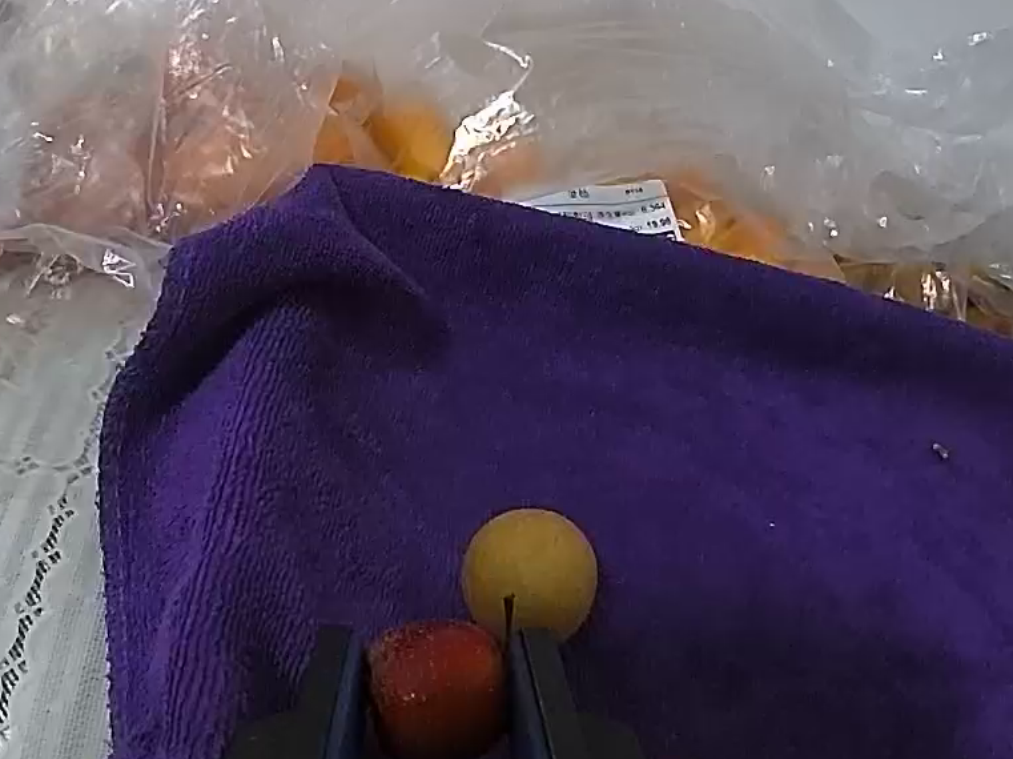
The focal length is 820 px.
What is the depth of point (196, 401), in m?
0.157
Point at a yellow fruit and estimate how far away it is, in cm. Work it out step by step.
Location: (530, 562)
Opposite edges: (462, 571), (596, 574)
Apparent size = sqrt((596 - 462)^2 + (574 - 571)^2) = 134 px
Physical size ≈ 2.5 cm
Depth = focal length * physical size / apparent size = 820 * 2.5 / 134 = 15.3 cm
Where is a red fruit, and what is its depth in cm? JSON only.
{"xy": [434, 682], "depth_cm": 10.4}
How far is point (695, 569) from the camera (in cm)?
18.2
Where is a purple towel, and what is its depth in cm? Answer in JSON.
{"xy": [856, 519], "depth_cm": 20.6}
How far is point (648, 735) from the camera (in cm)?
14.7
